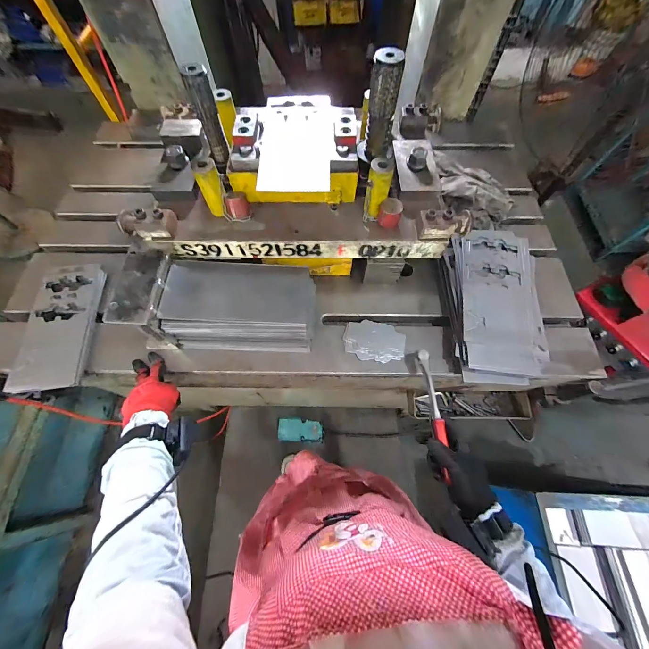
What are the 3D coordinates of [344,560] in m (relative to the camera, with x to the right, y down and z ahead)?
(0.017, 0.196, 0.234)

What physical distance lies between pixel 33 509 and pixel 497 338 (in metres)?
1.443

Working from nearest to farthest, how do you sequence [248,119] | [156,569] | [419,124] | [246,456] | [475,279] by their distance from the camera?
[156,569] < [248,119] < [475,279] < [419,124] < [246,456]

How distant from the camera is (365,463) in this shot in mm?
1275

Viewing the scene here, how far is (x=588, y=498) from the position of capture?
807 mm

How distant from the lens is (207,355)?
563 millimetres

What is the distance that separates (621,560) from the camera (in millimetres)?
927

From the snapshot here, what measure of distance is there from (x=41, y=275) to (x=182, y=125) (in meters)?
0.448

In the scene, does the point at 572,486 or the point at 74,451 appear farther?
the point at 572,486

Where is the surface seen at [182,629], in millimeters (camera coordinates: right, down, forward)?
(-123, 264, 244)

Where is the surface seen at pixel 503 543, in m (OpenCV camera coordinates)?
(0.229, 0.280, 0.361)

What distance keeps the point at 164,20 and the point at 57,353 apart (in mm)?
849

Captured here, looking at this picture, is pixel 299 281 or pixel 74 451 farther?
pixel 74 451

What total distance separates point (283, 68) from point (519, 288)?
212.1 centimetres

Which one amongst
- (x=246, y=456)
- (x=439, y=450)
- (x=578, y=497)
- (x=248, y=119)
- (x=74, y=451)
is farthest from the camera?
(x=246, y=456)

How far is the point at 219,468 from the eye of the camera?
1.280 meters

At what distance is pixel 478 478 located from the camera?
0.402m

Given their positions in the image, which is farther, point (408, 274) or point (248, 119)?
point (408, 274)

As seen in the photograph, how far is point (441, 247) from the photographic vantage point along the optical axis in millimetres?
538

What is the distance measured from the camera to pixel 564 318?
628mm

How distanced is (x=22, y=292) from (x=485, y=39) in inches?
49.24

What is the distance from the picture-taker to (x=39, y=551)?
3.015ft

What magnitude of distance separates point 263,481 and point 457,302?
123.9 centimetres
